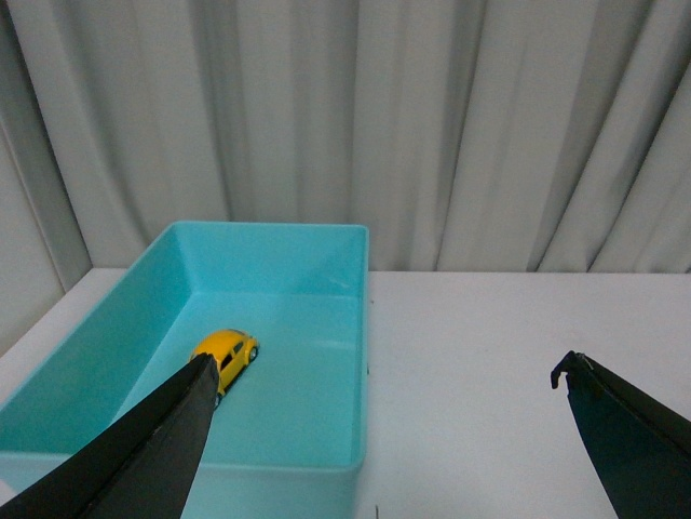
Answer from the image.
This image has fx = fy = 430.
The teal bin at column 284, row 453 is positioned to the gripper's left.
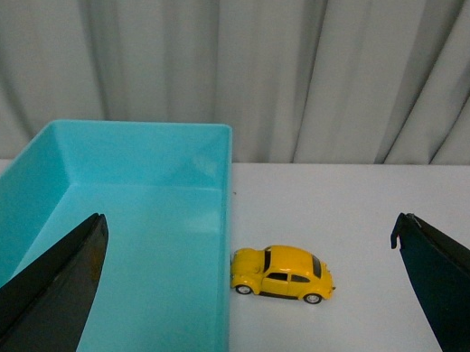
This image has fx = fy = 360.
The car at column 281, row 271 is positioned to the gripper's right.
